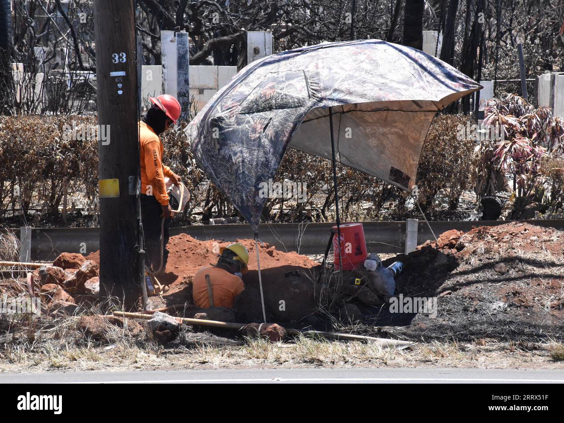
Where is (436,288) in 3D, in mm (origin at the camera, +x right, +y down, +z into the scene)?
(1790, 892, 14890)

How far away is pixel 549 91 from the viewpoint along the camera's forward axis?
31934mm

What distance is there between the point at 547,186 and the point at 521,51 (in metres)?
8.35

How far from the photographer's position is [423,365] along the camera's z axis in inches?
446

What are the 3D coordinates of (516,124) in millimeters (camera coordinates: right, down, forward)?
(3789, -1400, 20857)

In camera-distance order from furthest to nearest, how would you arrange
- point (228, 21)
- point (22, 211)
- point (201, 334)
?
point (228, 21) > point (22, 211) > point (201, 334)

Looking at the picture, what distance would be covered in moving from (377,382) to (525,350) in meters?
2.47

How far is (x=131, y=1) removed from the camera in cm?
1339

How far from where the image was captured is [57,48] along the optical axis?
202 ft

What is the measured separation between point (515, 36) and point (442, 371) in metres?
45.3

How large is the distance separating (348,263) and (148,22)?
3186 centimetres

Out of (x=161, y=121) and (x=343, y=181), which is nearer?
(x=161, y=121)

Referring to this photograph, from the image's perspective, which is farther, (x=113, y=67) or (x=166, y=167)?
(x=166, y=167)

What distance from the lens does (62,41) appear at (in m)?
57.8

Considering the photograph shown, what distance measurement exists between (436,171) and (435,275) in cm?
640

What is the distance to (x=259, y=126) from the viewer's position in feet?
43.0

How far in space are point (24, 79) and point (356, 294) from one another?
46.1ft

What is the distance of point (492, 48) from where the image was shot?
50.0 metres

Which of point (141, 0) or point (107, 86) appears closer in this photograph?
point (107, 86)

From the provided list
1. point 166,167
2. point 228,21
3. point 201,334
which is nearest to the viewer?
point 201,334

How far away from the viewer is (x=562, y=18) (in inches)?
1834

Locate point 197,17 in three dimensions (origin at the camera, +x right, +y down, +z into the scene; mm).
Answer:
(-2857, -6578, 43783)

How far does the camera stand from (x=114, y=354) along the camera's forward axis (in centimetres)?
1191
